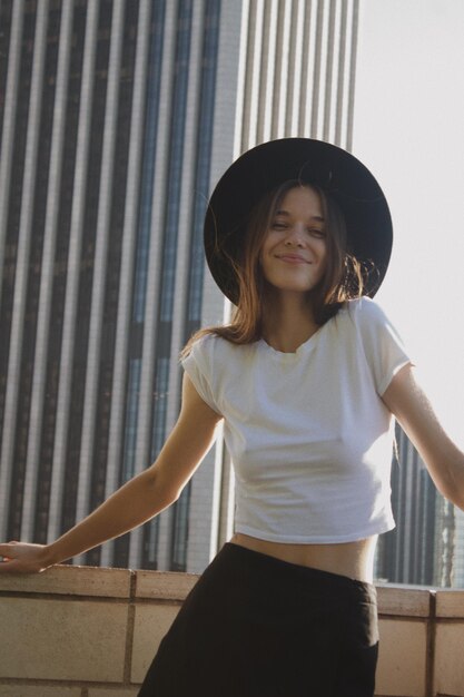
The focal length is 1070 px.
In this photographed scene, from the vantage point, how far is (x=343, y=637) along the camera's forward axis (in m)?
2.32

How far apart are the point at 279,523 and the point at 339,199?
86cm

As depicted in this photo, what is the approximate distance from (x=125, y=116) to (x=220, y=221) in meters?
54.1

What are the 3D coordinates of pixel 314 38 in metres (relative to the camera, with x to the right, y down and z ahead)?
(4.64, -17.47, 60.47)

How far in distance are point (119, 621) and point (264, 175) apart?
1.73 meters

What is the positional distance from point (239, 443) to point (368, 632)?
530 millimetres

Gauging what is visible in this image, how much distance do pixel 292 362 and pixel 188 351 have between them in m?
0.41

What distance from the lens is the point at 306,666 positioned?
2.34 meters

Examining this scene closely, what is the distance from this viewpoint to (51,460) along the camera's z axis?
53156 mm

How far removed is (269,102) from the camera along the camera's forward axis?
187ft

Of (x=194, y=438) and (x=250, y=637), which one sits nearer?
(x=250, y=637)

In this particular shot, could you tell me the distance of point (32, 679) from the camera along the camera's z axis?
3.67m

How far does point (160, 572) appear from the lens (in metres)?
3.67

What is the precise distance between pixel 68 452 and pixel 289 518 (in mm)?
51435

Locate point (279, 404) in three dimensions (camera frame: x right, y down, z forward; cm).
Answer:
(11, 13, 252)

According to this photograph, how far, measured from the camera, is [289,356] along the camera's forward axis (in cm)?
258

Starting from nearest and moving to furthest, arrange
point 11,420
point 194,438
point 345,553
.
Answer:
point 345,553 < point 194,438 < point 11,420

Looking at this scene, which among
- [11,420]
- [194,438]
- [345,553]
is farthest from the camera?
[11,420]

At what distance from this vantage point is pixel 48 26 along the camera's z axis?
2260 inches

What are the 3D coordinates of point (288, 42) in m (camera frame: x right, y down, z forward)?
(3.09, -16.63, 58.41)

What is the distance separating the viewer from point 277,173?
280cm

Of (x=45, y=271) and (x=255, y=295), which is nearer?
(x=255, y=295)

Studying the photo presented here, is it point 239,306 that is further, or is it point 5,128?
point 5,128
